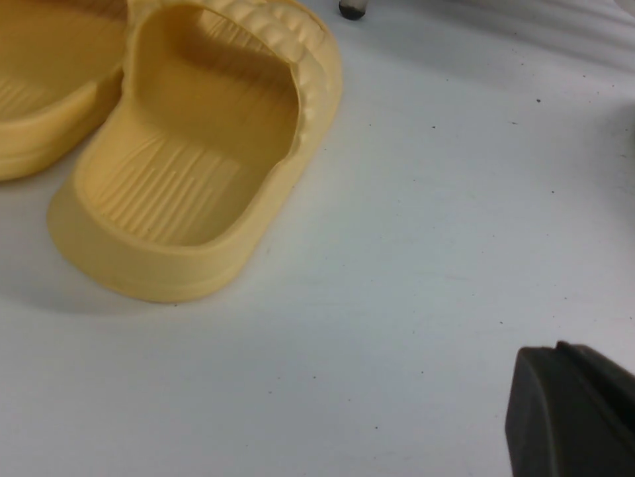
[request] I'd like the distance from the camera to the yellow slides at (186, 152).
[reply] 11.4 inches
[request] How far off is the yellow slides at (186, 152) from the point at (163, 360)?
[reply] 4.2 inches
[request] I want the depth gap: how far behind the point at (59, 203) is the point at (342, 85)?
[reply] 6.3 inches
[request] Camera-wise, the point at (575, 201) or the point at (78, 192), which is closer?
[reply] the point at (78, 192)
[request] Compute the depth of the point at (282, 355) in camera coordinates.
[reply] 9.4 inches
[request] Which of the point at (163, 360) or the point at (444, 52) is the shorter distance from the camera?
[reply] the point at (163, 360)
